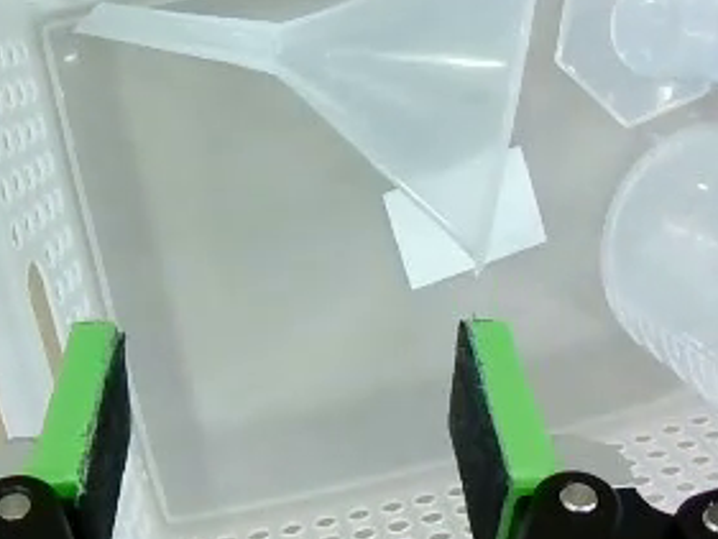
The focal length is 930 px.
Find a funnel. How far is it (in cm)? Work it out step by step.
Pixel: (410, 65)
Edge pixels: (84, 18), (517, 95)
Size in the image = sqrt((517 - 84)^2 + (95 - 18)^2) = 440 px
Physical size ≈ 14.3 cm
Depth = focal length * physical size / size in the image = 930 * 14.3 / 440 = 30.2 cm
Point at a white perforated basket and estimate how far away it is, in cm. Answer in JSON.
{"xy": [290, 524], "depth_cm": 30.9}
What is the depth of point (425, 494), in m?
0.309
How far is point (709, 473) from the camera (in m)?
0.275
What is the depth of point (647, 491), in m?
0.277
